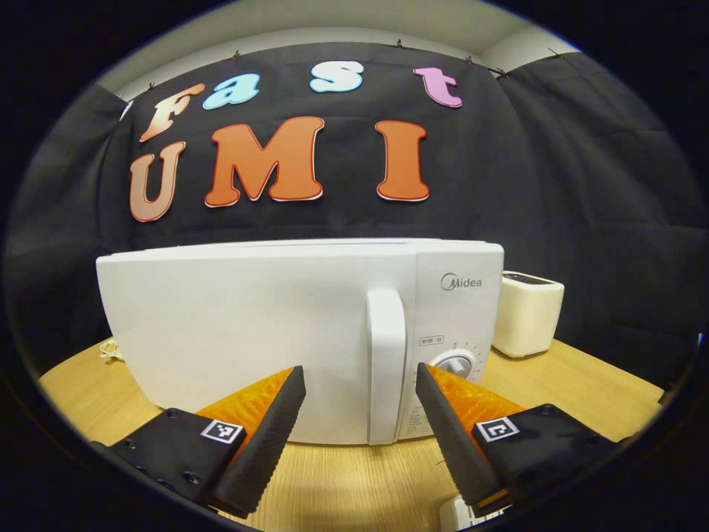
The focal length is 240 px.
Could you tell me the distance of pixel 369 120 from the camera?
23.22 inches

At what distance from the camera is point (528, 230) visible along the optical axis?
63.1 cm

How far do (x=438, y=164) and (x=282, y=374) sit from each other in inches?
27.68

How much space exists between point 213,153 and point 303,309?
0.736 metres

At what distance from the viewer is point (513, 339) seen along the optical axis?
1.152 feet

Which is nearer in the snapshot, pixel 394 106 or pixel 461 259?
pixel 461 259

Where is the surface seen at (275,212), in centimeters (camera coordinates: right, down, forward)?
(-21.9, -17.0, 61.9)

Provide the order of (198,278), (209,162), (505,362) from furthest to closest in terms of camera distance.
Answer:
(209,162) → (505,362) → (198,278)

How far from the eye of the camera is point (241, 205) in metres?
0.612

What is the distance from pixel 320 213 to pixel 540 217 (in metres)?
0.739

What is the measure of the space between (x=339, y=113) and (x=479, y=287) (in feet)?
2.340

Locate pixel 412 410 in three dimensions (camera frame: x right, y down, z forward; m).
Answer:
(0.052, 0.146, 0.170)

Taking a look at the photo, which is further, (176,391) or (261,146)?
(261,146)

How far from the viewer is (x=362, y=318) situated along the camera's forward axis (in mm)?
153

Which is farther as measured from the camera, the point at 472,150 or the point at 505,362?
the point at 472,150

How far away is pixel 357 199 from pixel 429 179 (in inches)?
8.71

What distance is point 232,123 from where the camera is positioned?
561mm

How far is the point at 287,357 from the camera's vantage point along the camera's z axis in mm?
155

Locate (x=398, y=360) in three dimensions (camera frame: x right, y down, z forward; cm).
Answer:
(2.7, 6.7, 13.5)

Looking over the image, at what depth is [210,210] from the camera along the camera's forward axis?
1.984 ft

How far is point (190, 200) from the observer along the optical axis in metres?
0.591

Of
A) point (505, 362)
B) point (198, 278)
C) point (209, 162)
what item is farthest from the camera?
point (209, 162)

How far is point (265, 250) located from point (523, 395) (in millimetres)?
409
